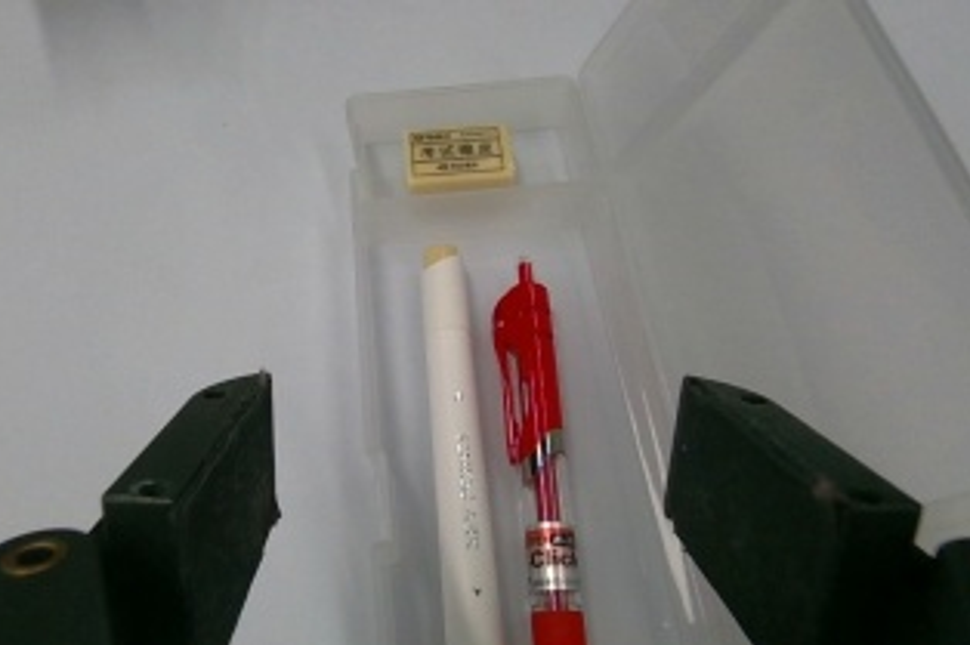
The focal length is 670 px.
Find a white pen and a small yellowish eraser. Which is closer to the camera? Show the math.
White pen: pixel (468, 578), depth ≈ 15.3 cm
Small yellowish eraser: pixel (458, 158), depth ≈ 20.3 cm
Comparison: 15.3 < 20.3
Answer: white pen
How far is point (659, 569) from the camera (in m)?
0.162
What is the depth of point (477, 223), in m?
0.209
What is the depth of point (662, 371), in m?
0.184
